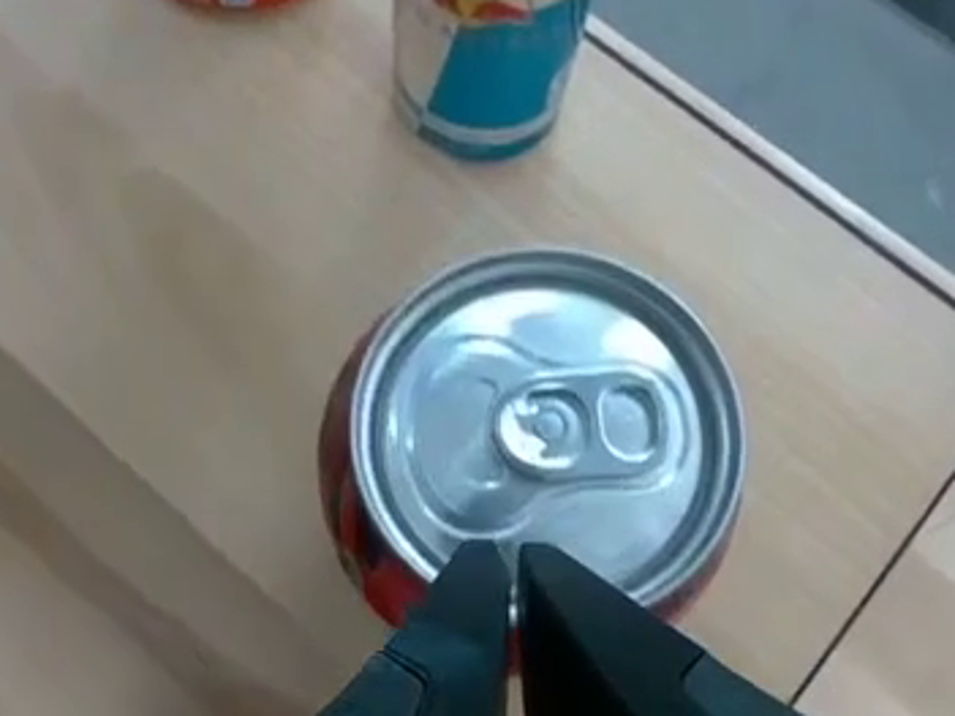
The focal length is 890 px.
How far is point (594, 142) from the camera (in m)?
0.274
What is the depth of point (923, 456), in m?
0.250
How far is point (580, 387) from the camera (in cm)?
12.4
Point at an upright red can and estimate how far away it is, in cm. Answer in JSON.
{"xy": [537, 464], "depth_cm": 12.0}
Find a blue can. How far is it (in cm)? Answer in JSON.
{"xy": [491, 53], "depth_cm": 22.3}
